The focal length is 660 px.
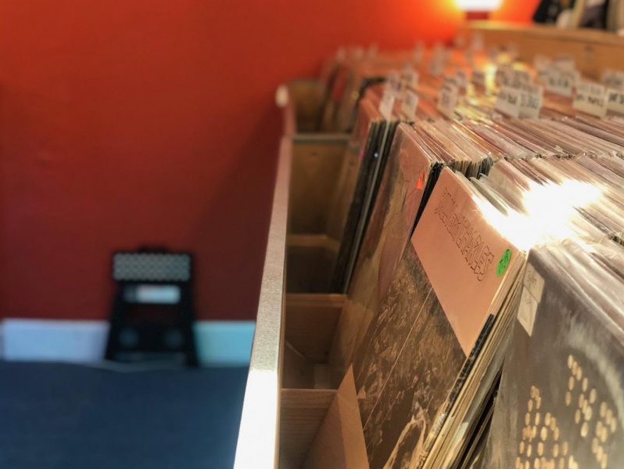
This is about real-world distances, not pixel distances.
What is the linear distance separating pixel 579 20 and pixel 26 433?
8.34ft

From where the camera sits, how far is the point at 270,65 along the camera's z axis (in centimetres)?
293

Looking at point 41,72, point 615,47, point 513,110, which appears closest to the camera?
point 513,110

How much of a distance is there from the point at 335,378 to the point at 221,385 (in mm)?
2049

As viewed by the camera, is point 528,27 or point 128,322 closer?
point 528,27

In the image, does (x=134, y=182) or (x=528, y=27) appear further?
(x=134, y=182)

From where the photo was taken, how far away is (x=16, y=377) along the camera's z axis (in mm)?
3098

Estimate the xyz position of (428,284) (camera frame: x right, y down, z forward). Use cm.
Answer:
(13, 6, 75)

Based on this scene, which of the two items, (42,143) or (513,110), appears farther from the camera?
(42,143)

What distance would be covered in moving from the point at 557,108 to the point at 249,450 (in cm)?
102

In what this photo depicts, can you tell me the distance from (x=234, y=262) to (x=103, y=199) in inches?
26.5

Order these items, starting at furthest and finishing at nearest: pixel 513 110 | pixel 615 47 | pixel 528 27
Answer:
pixel 528 27, pixel 615 47, pixel 513 110

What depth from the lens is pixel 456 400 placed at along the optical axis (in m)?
0.61

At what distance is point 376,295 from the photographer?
1.02m

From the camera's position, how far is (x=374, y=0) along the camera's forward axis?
288 cm

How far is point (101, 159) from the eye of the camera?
9.84ft

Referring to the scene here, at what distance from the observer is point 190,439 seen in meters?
2.68

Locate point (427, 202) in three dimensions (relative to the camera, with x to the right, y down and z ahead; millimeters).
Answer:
(148, -41, 845)

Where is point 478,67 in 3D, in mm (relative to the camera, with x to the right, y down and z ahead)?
(510, -511, 2011)

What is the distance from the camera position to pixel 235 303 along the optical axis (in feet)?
10.8

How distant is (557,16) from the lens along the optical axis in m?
2.35

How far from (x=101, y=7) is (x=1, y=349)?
5.58 feet

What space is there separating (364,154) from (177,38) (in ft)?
6.19
